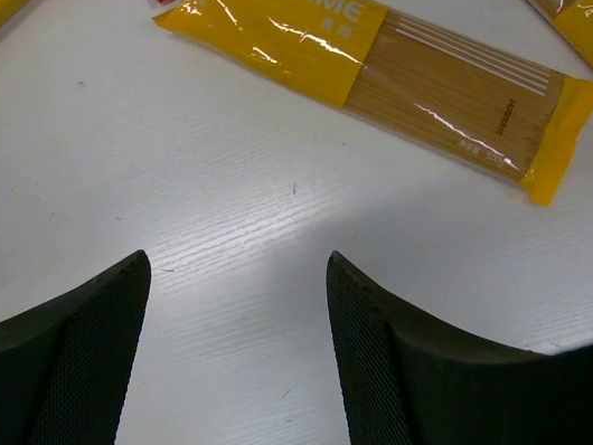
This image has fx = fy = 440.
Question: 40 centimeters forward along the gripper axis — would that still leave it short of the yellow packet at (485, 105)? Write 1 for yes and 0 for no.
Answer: 0

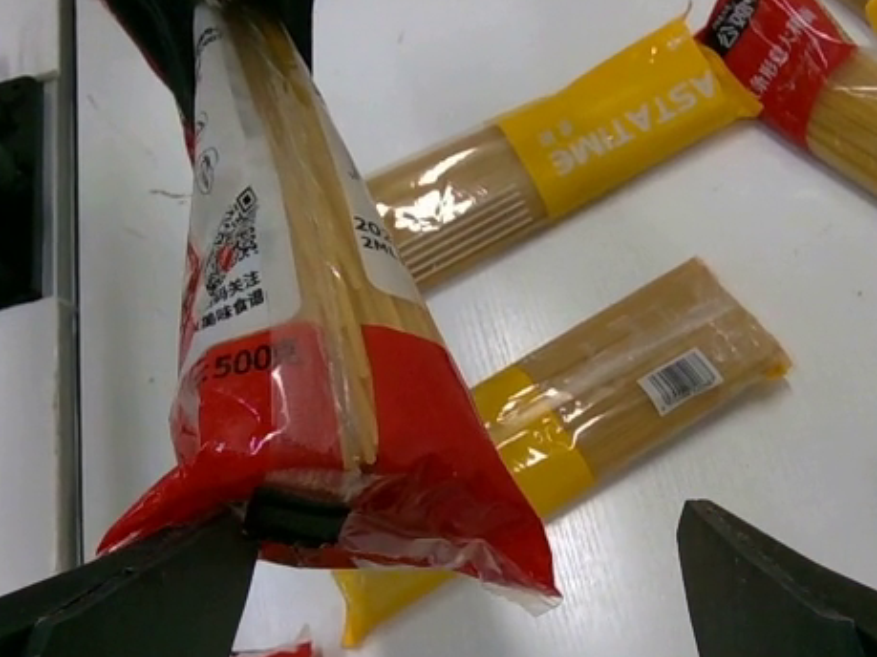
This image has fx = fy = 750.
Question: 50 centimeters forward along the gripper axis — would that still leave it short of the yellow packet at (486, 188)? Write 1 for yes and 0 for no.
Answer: 0

